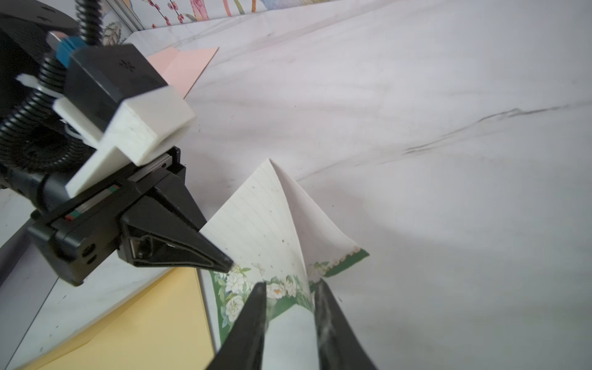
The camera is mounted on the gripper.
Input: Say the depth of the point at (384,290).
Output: Approx. 14.2cm.
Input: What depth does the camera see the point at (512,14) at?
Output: Approx. 22.7cm.
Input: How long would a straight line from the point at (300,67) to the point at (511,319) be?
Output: Approx. 30.3cm.
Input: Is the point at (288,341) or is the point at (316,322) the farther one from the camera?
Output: The point at (288,341).
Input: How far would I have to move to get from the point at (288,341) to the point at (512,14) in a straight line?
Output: Approx. 37.8cm.
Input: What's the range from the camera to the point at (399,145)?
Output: Approx. 19.1cm.
